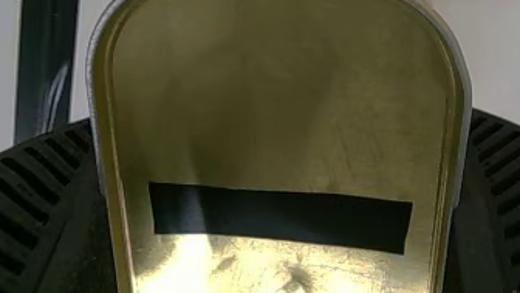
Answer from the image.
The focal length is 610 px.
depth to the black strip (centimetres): 9
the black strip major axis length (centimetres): 4
